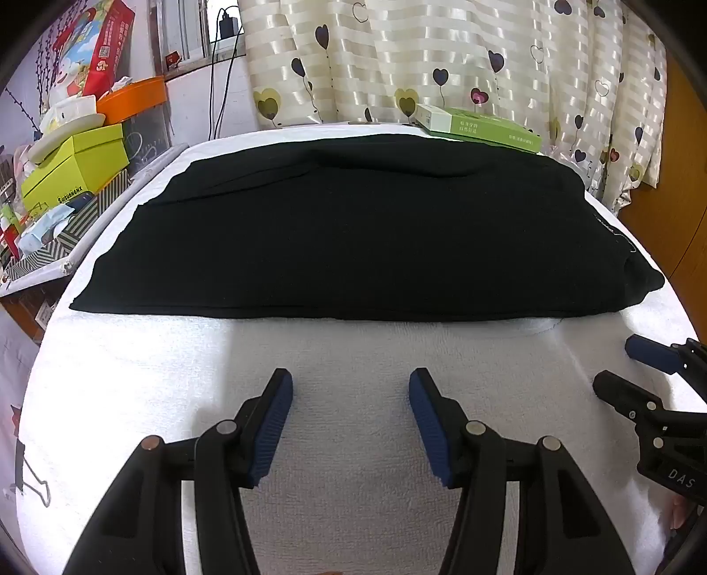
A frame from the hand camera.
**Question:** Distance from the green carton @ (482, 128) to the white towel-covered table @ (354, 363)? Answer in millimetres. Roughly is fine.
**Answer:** 481 mm.

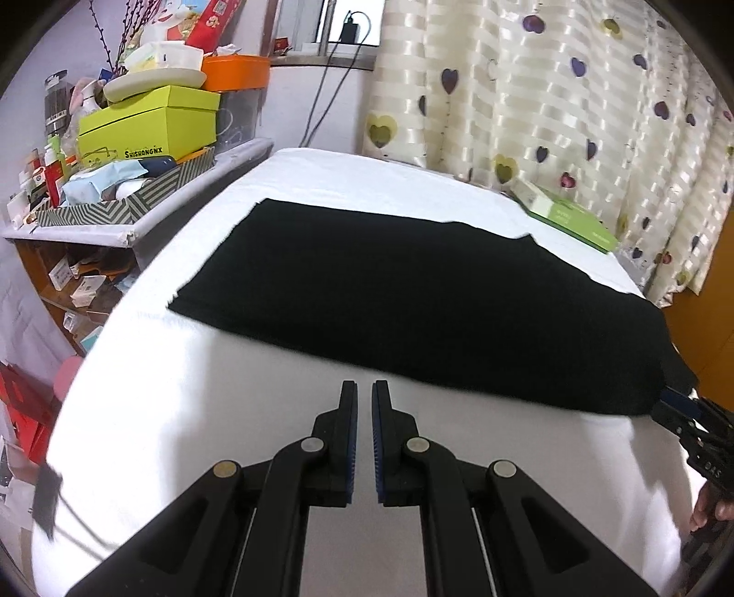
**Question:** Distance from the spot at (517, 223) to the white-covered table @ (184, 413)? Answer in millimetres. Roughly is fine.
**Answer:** 475 mm.

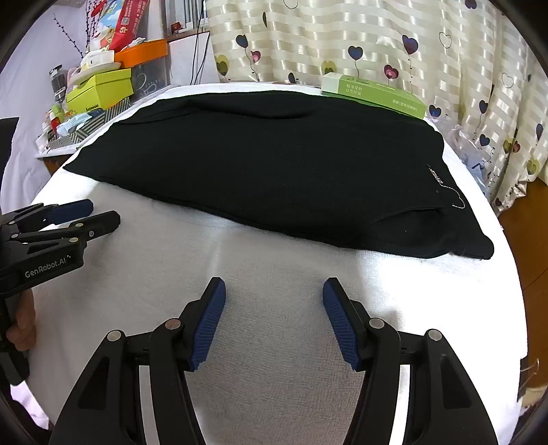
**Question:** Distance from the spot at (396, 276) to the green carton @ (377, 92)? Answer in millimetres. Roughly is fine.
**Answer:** 405 mm.

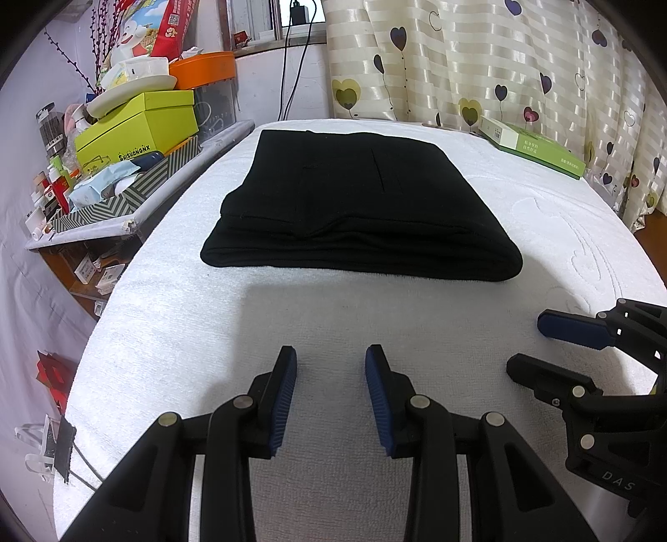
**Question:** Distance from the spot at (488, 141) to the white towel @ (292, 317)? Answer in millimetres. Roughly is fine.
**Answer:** 528 mm.

